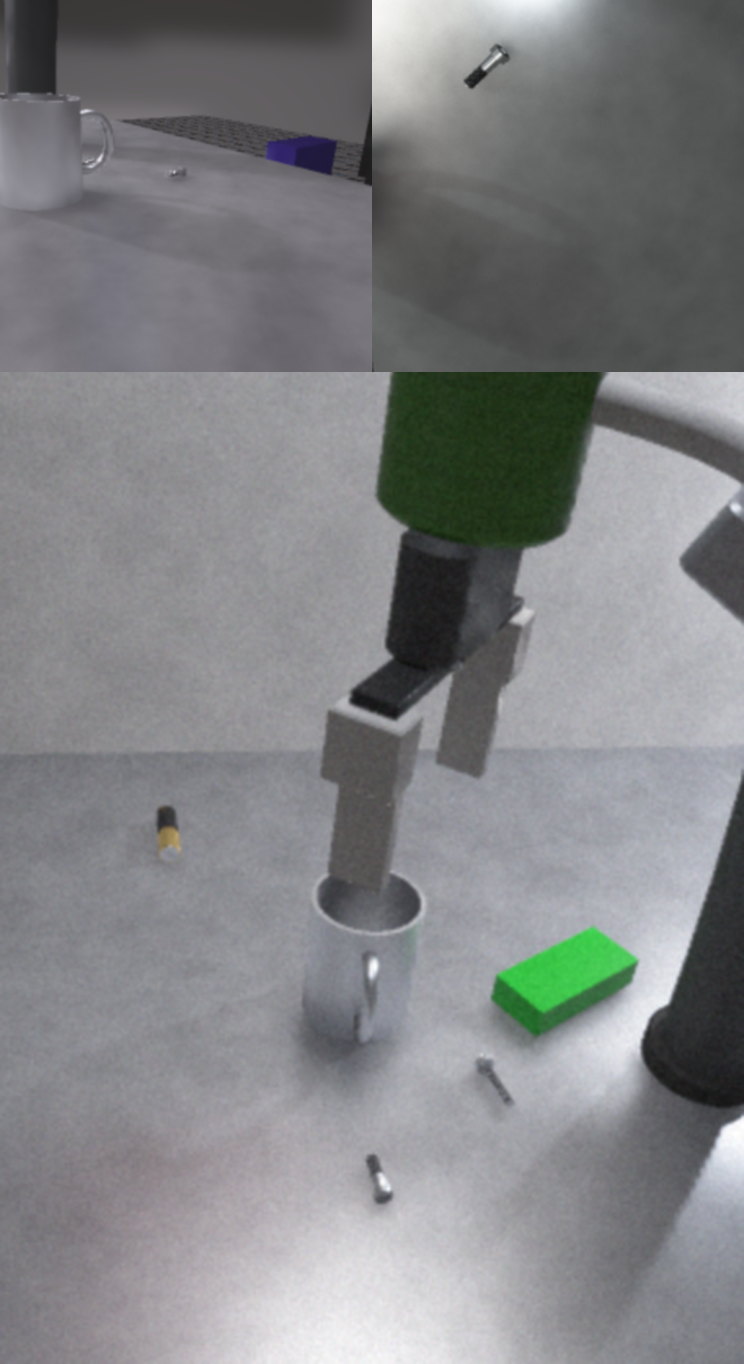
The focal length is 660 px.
Q: distance from pixel [452, 326] to the bolt seen at [487, 66]?
A: 200 mm
Q: Does pixel [489, 367] lie farther from the camera than pixel [474, 34]? Return a boolean.
A: true
Q: What distance is the bolt seen at [487, 66] from the camera at?
A: 406 mm
